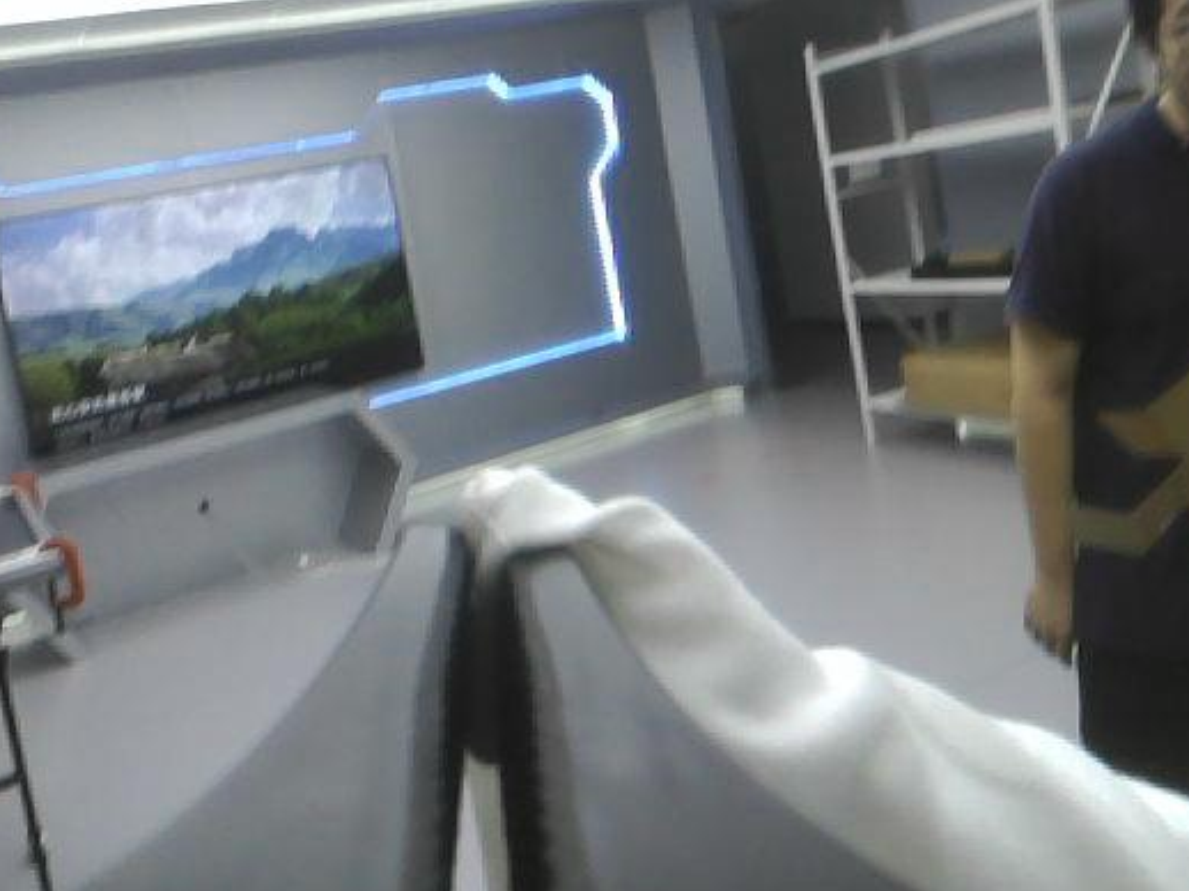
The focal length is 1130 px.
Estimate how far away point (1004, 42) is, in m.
5.245
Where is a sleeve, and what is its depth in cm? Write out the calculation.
Position in the image: (1047, 292)
Edges: (1020, 244), (1091, 247)
Size in pixels = sqrt((1091 - 1020)**2 + (247 - 244)**2) = 71 px
Actual size ~ 8.3 cm
Depth = focal length * actual size / size in pixels = 1130 * 8.3 / 71 = 132.1 cm
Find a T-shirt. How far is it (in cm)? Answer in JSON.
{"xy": [1118, 272], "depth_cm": 126.1}
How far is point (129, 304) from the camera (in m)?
5.363
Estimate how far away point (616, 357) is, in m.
6.520
